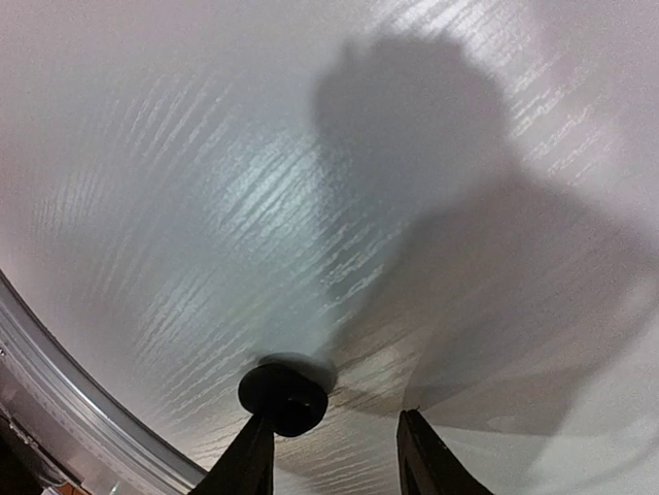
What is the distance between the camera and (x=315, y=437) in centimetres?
11.5

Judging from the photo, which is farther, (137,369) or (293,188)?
(137,369)

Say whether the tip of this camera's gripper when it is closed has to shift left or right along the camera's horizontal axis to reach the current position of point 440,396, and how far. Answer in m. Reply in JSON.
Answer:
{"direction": "right", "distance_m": 0.030}

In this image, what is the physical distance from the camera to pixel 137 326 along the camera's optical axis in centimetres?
11.2

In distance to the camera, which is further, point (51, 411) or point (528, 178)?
point (51, 411)

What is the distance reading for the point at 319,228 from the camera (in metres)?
0.077

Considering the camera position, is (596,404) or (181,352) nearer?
(596,404)

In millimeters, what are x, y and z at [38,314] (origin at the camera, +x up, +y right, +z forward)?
(-36, -155, 139)

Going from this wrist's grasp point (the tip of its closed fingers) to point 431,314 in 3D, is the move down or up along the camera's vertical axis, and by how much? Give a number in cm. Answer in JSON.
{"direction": "up", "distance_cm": 3.7}

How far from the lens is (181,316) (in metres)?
0.102

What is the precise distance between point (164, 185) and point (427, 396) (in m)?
0.093

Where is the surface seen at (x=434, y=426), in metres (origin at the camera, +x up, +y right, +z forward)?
(-0.057, 0.033, 0.098)

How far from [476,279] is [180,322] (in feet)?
0.287

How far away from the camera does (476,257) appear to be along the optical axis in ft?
0.234

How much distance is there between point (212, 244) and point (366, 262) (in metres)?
0.039

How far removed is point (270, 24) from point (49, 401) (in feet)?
1.032

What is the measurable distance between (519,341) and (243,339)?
0.251 ft

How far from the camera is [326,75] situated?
63 mm

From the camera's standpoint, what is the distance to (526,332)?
0.076 meters

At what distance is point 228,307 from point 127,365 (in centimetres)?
7.6

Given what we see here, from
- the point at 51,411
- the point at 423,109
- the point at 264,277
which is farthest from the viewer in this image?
the point at 51,411

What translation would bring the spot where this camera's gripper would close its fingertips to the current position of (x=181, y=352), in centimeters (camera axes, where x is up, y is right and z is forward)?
(1.6, -5.3, 1.8)

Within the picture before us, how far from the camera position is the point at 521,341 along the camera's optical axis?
0.255 feet

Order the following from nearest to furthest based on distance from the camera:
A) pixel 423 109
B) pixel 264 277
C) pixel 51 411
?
pixel 423 109 < pixel 264 277 < pixel 51 411

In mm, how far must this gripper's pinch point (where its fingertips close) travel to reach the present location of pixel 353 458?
37

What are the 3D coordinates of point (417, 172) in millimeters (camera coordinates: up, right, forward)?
(15, 17, 67)

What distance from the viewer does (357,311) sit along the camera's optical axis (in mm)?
85
